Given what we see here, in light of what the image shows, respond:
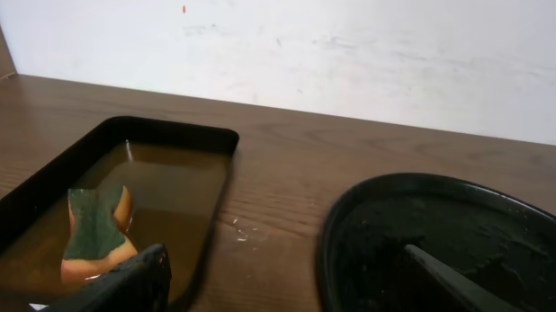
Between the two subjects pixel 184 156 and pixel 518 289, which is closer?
pixel 518 289

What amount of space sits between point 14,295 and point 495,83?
0.76 metres

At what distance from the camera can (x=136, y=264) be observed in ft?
0.26

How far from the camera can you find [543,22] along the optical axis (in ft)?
1.66

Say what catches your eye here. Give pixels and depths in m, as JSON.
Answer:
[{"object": "sponge", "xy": [94, 229], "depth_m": 0.259}]

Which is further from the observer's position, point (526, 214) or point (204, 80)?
point (204, 80)

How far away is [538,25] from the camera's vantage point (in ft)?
1.67

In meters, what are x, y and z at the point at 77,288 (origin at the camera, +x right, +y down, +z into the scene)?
(-0.164, 0.109, 0.240)

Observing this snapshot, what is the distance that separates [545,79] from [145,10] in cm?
77.4

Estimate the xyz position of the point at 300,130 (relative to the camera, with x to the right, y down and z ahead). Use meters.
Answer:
(0.042, -0.046, 0.539)

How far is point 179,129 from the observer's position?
421mm

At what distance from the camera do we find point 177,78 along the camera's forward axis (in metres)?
0.60

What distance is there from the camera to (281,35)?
1.750 ft

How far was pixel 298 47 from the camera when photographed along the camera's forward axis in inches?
21.39

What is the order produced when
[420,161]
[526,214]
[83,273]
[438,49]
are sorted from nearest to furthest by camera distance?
1. [83,273]
2. [526,214]
3. [420,161]
4. [438,49]

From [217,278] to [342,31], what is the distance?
457mm

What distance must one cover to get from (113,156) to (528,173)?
0.68 m

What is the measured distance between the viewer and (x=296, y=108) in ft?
2.01
